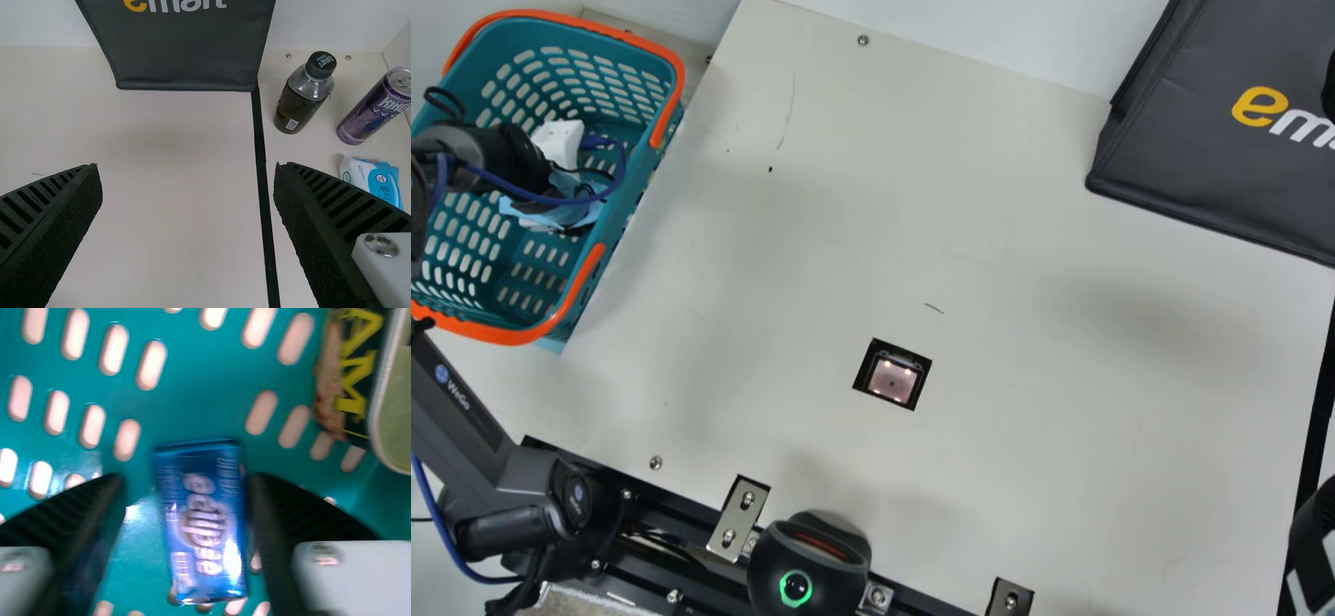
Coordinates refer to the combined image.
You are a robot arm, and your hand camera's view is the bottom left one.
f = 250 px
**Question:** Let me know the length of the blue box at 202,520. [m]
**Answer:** 0.09 metres

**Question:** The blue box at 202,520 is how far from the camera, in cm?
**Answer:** 12 centimetres

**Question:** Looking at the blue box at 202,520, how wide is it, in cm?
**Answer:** 4 centimetres

